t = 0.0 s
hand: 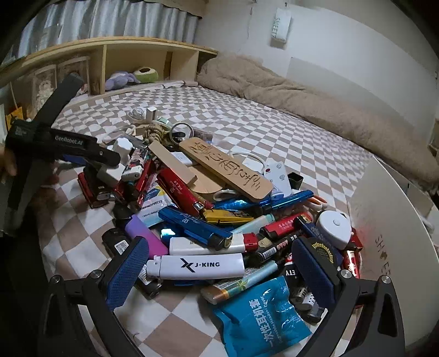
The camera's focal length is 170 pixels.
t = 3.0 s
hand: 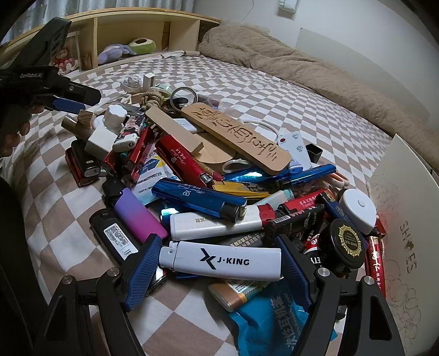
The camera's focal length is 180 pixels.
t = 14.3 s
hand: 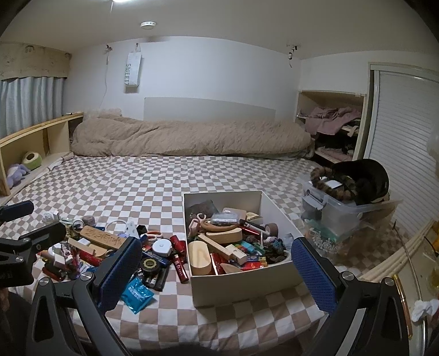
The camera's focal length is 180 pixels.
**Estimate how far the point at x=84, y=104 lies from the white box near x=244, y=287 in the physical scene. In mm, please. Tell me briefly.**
Looks like 1752 mm.

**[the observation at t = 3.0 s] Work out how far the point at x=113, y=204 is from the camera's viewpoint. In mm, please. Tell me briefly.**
About 129 mm.

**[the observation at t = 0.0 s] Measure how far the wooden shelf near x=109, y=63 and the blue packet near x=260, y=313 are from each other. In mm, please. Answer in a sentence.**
I'd say 1151 mm.

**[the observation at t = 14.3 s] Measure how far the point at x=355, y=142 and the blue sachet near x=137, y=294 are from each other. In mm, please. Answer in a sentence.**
It comes to 1529 mm.

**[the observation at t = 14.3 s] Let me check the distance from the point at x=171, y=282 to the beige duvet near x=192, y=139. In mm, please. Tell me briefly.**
roughly 972 mm

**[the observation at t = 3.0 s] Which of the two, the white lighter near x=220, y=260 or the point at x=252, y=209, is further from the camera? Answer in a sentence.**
That's the point at x=252, y=209.

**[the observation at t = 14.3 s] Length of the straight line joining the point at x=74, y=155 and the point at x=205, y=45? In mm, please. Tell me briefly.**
roughly 1337 mm

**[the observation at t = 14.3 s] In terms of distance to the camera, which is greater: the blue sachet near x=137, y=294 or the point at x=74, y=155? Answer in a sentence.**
The point at x=74, y=155 is more distant.

